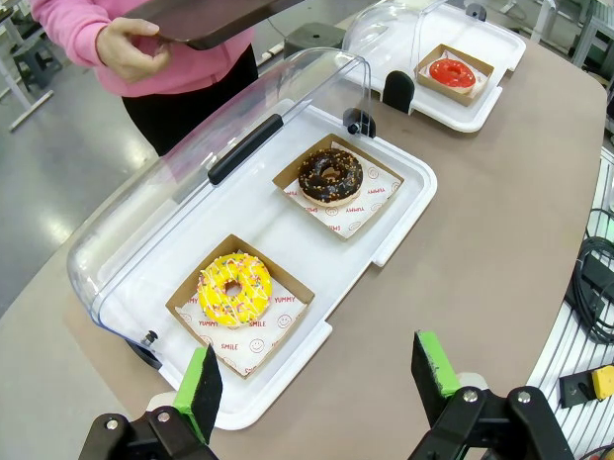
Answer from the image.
measured depth of the chocolate-iced sprinkled donut near 330,175 = 20 inches.
depth at the brown cardboard tray near 282,272 = 17 inches.
measured distance the brown cardboard tray near 282,272 to the chocolate-iced sprinkled donut near 330,175 = 6 inches.
the spot at 20,400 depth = 44 inches.
Euclidean the spot at 271,103–the spot at 272,228 = 8 inches.
real distance the spot at 48,266 to the spot at 51,350 = 17 inches.
measured depth of the spot at 48,266 = 57 inches.
the spot at 402,222 distance from the spot at 458,152 = 8 inches.
